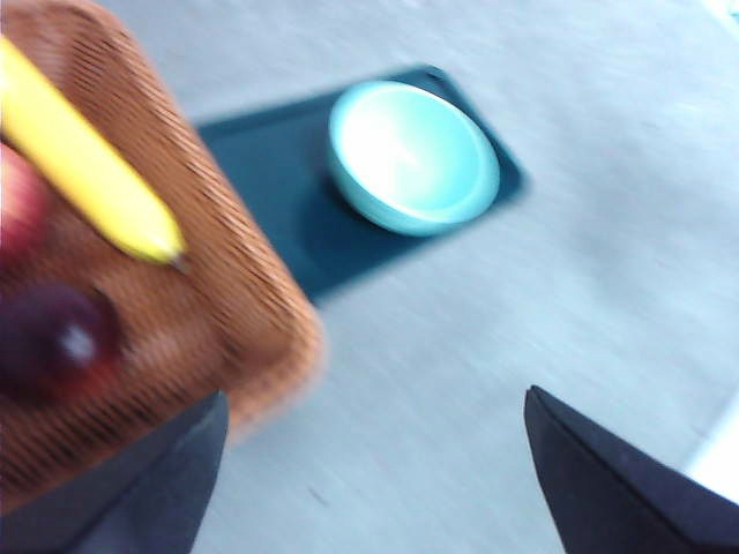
**Question:** Tell me how far into the scene point (194, 195) sits, measured from the camera.
(A) 200 millimetres
(B) 310 millimetres
**Answer:** B

**Question:** Estimate how far the banana at (81, 156) lies from point (425, 454) in the physical scene.
(A) 271 millimetres
(B) 126 millimetres
**Answer:** A

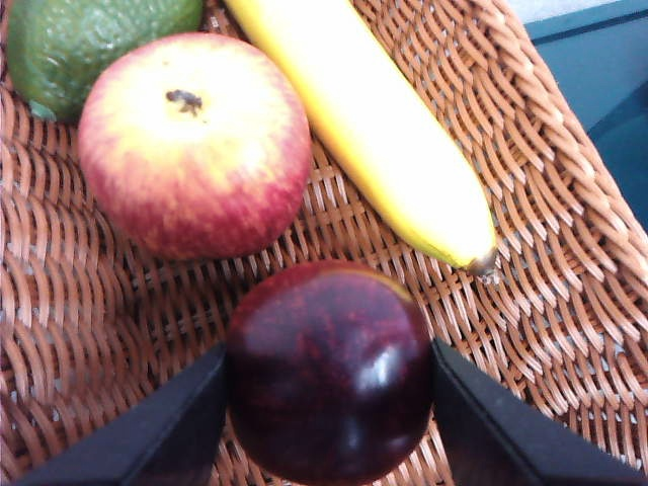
**Question:** Tell me how far into the scene the apple at (195, 141) sits, measured from the camera.
(A) 69 millimetres
(B) 38 millimetres
(C) 231 millimetres
(D) 126 millimetres
**Answer:** D

**Question:** Estimate how far point (416, 153) lies from the apple at (195, 141) in the physical scene.
(A) 116 millimetres
(B) 75 millimetres
**Answer:** B

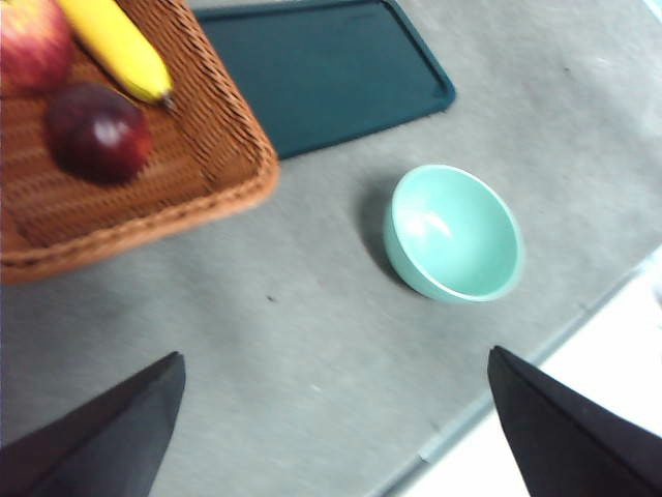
**Question:** Tell me how far into the scene point (220, 37) sits, measured from the camera.
(A) 1909 millimetres
(B) 209 millimetres
(C) 437 millimetres
(D) 913 millimetres
**Answer:** C

**Question:** Estimate how far the plum at (96, 132) lies from the counter at (309, 342) in the physical scene.
(A) 201 millimetres
(B) 101 millimetres
**Answer:** A

